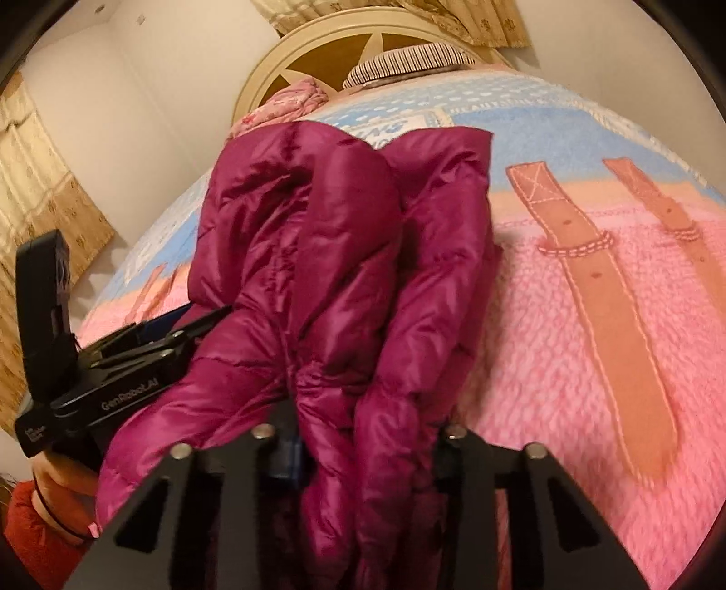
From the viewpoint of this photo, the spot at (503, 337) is 110 mm away.
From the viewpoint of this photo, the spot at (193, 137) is 1616 mm away.
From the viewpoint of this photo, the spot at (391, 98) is 598 mm away.
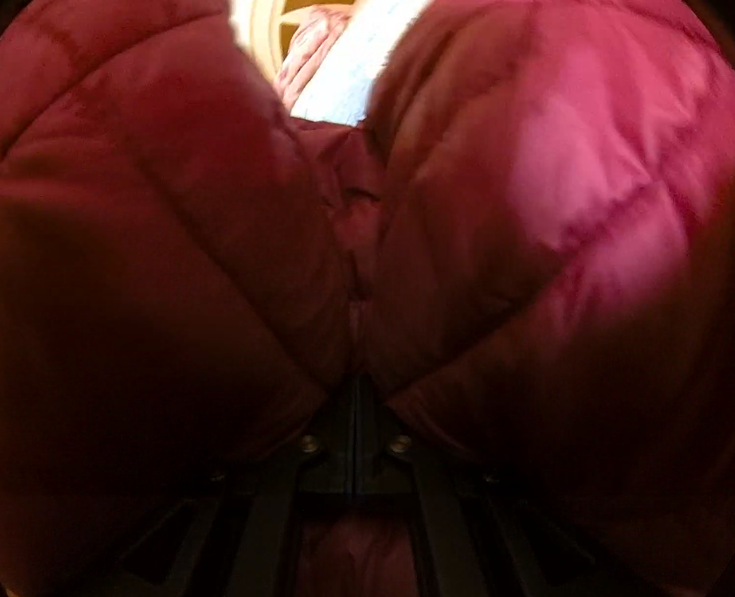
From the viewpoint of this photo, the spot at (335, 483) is 65 mm away.
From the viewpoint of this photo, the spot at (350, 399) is 97 mm away.
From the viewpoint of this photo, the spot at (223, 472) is 64 mm away.
